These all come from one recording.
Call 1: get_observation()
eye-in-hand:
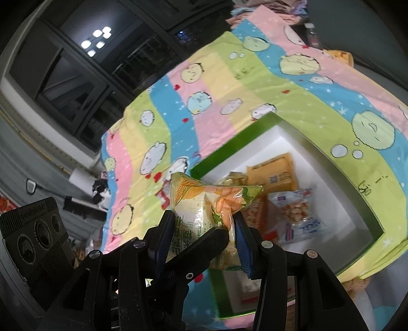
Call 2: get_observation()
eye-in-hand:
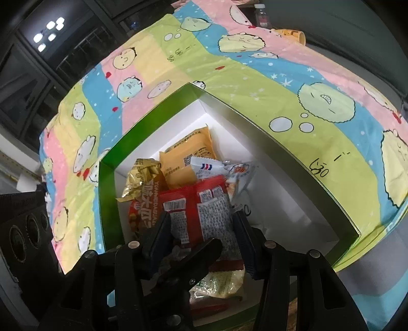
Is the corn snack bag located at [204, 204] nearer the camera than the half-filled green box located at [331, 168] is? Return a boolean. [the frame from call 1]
true
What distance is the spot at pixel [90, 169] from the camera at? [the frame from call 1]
around 1.297 meters
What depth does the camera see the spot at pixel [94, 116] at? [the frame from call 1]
around 1.103 meters
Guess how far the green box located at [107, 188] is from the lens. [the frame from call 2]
around 0.208 meters
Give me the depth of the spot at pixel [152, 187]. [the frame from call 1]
around 0.508 meters
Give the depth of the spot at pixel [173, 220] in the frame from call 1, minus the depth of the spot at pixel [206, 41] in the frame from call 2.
-0.292 meters
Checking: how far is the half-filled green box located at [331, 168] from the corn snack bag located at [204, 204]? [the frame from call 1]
around 0.168 meters
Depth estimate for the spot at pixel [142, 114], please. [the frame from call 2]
around 0.371 meters
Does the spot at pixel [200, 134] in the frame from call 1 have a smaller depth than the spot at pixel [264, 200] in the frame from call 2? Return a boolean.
false
